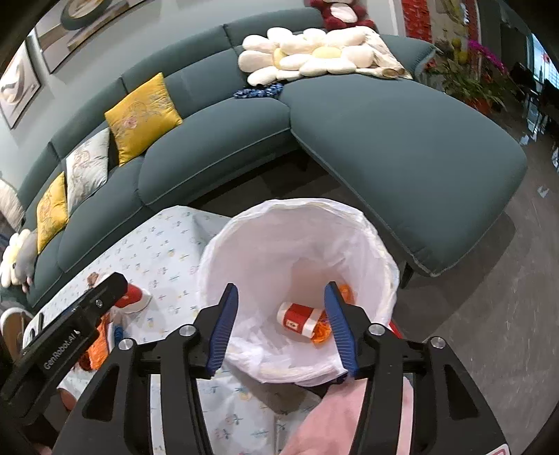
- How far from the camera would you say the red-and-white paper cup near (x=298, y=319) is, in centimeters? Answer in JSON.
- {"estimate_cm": 38.0}
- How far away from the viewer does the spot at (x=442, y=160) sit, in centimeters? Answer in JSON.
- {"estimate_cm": 40.0}
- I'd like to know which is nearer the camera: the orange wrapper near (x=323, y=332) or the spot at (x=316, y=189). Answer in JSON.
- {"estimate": "orange wrapper near (x=323, y=332)"}
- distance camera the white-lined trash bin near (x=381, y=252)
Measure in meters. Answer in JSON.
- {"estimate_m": 0.245}
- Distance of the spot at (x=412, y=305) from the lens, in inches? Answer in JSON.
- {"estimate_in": 23.4}
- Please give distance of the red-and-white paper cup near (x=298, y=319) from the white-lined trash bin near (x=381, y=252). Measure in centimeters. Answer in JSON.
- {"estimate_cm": 21.0}
